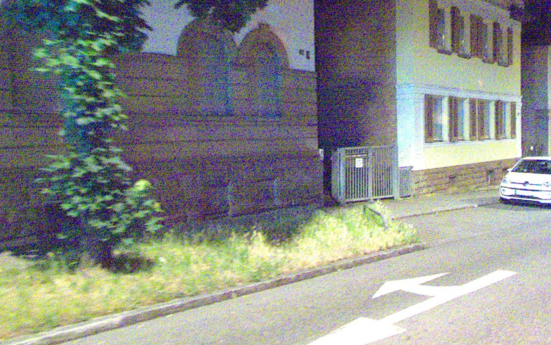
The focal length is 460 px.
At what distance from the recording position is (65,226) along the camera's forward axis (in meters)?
4.91

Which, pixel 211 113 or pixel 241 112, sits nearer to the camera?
pixel 211 113

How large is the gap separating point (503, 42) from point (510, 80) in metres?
1.58

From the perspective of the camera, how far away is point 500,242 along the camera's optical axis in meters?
8.36

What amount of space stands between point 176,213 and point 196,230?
781mm

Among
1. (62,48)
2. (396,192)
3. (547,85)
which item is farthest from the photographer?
(547,85)

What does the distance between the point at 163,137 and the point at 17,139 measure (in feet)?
8.47

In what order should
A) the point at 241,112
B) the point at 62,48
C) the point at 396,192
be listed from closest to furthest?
1. the point at 62,48
2. the point at 241,112
3. the point at 396,192

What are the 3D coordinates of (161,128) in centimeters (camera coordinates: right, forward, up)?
(-217, 856, 80)

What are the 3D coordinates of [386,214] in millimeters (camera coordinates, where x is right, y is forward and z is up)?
(2270, 9825, -815)

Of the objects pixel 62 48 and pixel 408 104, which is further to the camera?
pixel 408 104

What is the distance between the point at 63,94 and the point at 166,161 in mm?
4037

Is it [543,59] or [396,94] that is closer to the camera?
[396,94]

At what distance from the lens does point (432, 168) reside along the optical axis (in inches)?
625

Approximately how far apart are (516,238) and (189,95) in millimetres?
6639

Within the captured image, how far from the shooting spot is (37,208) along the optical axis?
6973 millimetres

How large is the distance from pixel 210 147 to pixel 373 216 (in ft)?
11.4

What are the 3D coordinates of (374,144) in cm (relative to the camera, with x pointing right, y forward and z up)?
(283, 1359, 77)

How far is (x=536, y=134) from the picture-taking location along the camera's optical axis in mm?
24913

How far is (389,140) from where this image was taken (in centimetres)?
1588

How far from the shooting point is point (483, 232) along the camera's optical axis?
9368mm

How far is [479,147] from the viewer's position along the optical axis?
18.5m

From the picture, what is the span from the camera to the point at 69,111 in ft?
14.9
